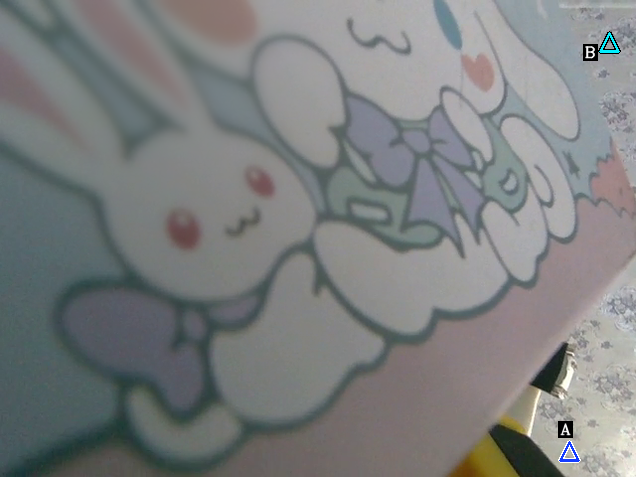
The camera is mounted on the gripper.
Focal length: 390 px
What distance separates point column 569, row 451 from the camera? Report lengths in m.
Approximately 0.567 m.
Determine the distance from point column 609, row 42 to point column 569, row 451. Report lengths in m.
Approximately 0.618 m.
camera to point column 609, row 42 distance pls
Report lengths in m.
Approximately 0.591 m.
